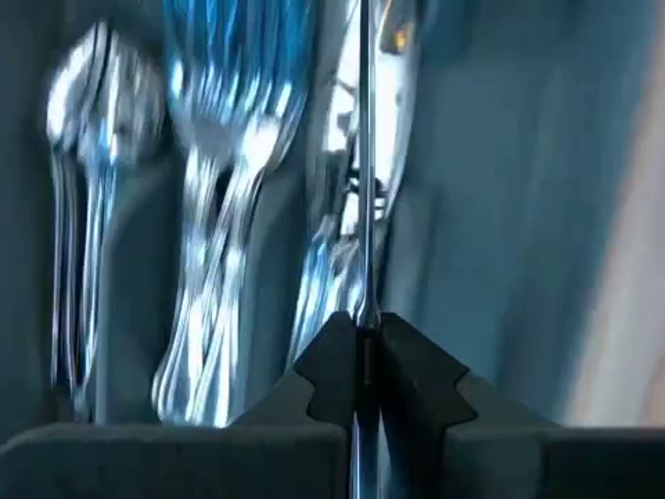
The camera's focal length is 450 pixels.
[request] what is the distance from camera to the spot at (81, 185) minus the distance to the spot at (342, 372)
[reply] 0.118 metres.
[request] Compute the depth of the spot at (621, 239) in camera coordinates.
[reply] 0.196 metres.
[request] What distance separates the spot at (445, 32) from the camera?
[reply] 0.184 metres.
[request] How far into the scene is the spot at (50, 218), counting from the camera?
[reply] 0.196 metres.
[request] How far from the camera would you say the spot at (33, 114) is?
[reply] 0.187 metres.
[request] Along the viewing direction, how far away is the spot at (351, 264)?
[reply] 0.190 metres.
